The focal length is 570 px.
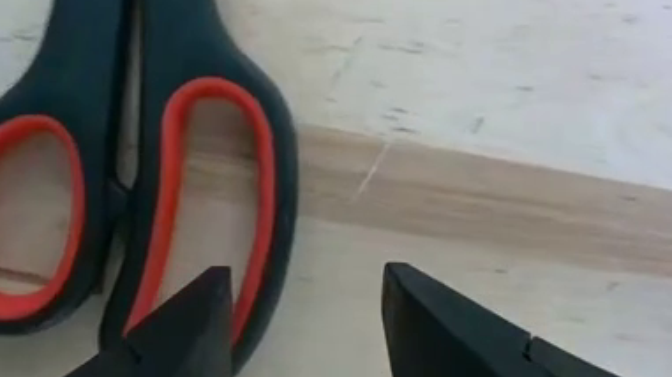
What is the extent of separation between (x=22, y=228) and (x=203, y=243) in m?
0.038

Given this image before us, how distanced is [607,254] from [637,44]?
0.145ft

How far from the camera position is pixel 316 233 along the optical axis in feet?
0.400

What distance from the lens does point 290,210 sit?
11.3 cm

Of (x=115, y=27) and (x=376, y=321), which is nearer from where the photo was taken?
(x=115, y=27)

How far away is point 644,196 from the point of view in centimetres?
13.0

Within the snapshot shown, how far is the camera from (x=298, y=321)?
4.89 inches

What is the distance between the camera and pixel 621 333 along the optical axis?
13.4 centimetres

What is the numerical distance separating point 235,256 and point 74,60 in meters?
0.050

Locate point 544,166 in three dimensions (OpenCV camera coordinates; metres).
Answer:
(0.043, -0.005, 0.126)

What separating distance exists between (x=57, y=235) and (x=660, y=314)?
132 millimetres

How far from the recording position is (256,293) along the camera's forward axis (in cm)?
11.5

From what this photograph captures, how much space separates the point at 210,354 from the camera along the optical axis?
0.079 m

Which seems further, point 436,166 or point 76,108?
point 436,166

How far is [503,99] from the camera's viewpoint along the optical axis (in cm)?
12.3

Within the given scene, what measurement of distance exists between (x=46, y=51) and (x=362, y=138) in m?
0.064

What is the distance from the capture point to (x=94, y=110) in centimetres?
10.4

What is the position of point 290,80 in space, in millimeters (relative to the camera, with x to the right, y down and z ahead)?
(-10, -22, 117)

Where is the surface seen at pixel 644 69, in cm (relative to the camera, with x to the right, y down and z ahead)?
(6.3, -2.4, 12.6)

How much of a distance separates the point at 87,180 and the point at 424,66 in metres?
0.071
